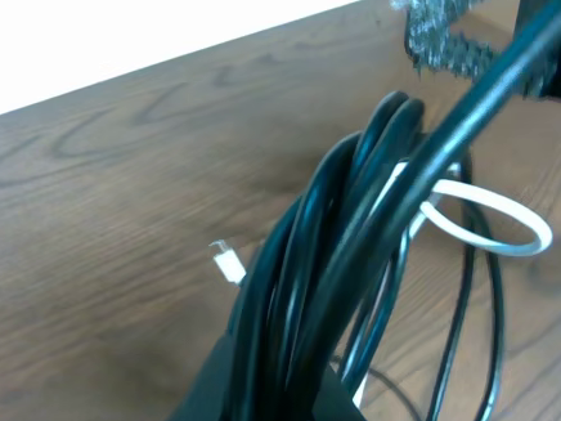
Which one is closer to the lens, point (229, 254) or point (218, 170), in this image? point (229, 254)
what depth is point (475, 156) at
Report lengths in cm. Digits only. 55.3
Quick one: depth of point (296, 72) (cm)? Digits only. 63.3
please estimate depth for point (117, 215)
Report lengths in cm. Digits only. 43.1
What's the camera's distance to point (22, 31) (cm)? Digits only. 46.7
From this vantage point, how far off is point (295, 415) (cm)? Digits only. 7.0
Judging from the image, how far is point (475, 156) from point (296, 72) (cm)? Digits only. 28.0
